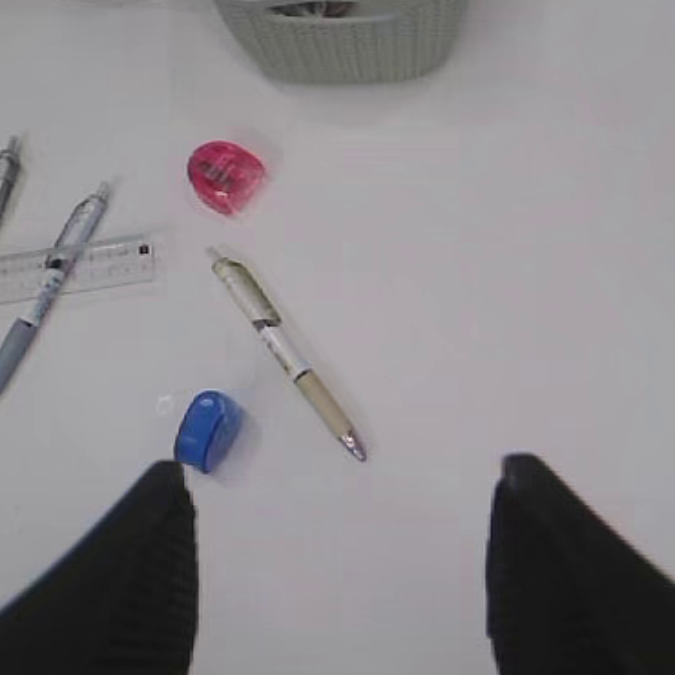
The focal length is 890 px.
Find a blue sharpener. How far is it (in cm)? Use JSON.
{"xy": [210, 425], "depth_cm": 43.7}
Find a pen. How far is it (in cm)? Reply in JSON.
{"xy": [236, 276], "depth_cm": 49.4}
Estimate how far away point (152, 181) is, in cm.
53.2
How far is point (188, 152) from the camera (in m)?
0.537
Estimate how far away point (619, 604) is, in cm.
8.2
